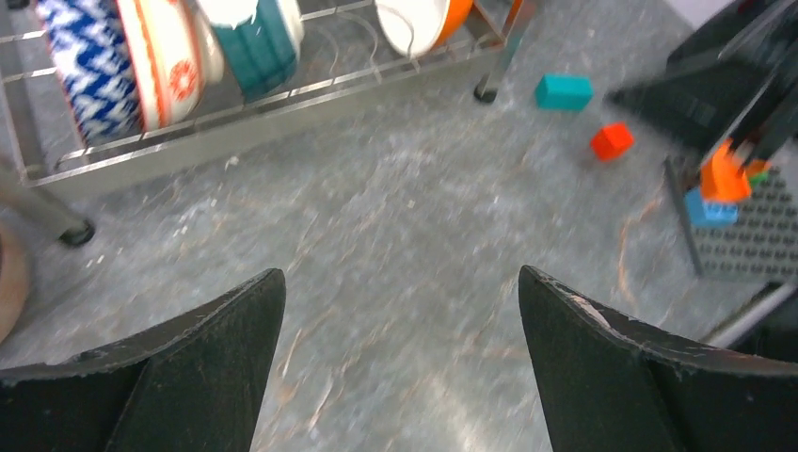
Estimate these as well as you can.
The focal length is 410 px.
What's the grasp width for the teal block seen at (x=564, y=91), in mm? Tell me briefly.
34 millimeters
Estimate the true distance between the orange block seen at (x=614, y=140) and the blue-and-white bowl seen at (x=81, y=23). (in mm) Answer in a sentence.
I get 419 millimeters.
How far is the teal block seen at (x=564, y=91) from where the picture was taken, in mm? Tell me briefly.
Estimated at 409 millimeters.
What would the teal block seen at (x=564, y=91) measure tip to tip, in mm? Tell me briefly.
Around 57 millimeters long.
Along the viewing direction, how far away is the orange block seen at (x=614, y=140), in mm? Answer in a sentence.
It's 392 millimeters away.
